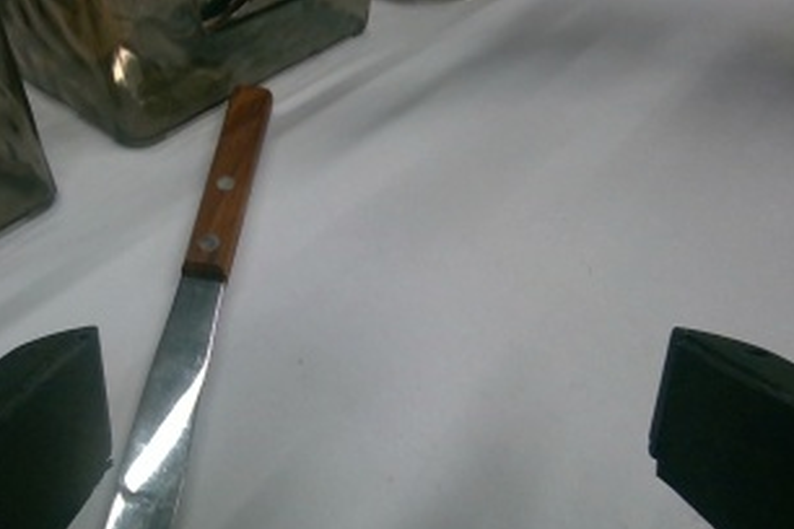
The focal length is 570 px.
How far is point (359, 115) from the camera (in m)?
0.23
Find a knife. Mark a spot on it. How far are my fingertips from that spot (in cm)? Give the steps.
Where the fingertips would meet: at (375, 345), depth ~ 11.4 cm
Knife: at (180, 374), depth ~ 14.6 cm
Forward = object depth - fingertip depth = 14.6 - 11.4 = 3.2 cm
Right of the fingertips ~ -4.8 cm
Down from the fingertips ~ 1.0 cm
Total distance = sqrt(forward**2 + right**2 + down**2) = sqrt(3.2**2 + (-4.8)**2 + 1.0**2) = 5.9 cm
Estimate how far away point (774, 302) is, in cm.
18.9
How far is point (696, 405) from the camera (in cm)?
7.7
